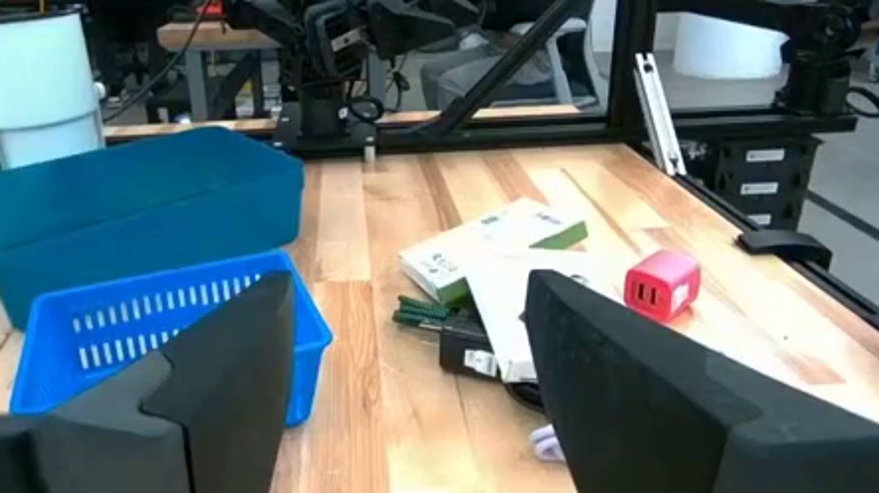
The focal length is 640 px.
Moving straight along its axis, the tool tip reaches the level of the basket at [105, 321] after 0.24 m.
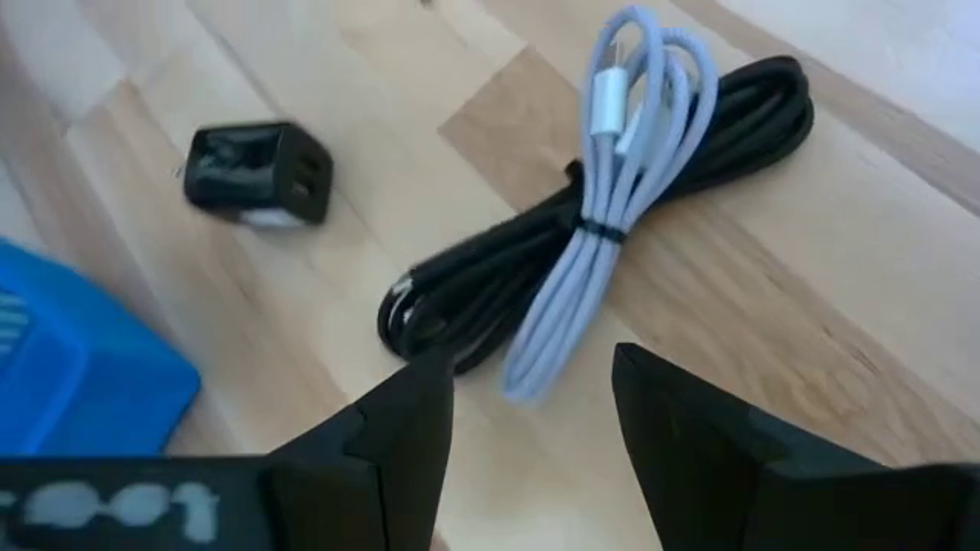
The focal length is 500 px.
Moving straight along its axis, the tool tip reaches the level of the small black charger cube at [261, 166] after 0.08 m.
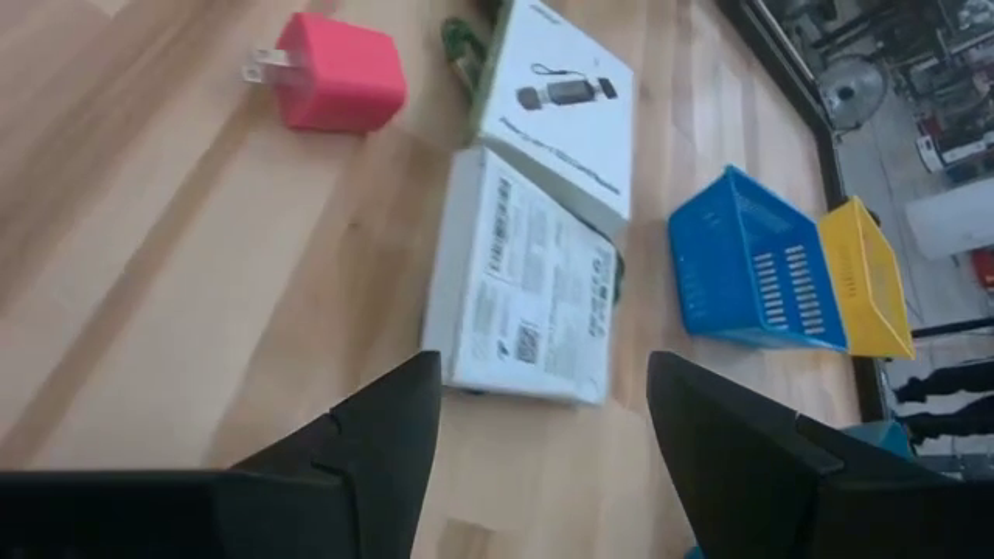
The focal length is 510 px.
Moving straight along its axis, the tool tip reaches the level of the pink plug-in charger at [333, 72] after 0.10 m.
